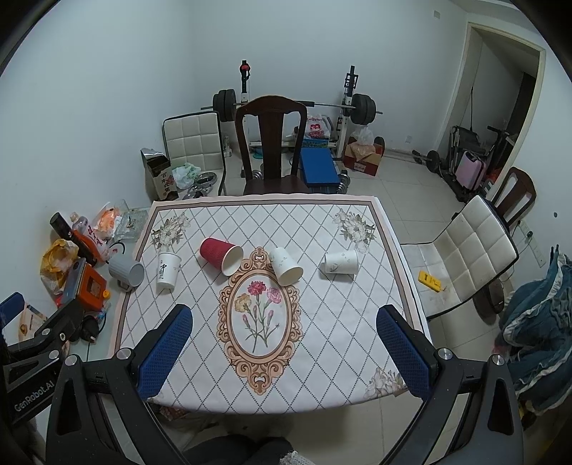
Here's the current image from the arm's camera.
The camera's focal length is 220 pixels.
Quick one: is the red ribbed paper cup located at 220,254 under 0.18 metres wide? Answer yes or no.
Yes
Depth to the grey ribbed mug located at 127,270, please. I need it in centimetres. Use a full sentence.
From where the picture was taken, the grey ribbed mug located at 127,270 is about 52.3 centimetres away.
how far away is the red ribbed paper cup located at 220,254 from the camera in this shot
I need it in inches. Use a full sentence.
Looking through the camera, the red ribbed paper cup located at 220,254 is about 22.3 inches away.
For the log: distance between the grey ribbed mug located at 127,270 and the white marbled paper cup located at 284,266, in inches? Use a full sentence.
The straight-line distance between the grey ribbed mug located at 127,270 and the white marbled paper cup located at 284,266 is 18.1 inches.
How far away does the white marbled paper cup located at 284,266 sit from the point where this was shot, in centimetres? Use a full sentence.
From where the picture was taken, the white marbled paper cup located at 284,266 is about 56.6 centimetres away.
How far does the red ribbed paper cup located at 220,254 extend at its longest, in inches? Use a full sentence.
The object referred to as the red ribbed paper cup located at 220,254 is roughly 5.0 inches long.
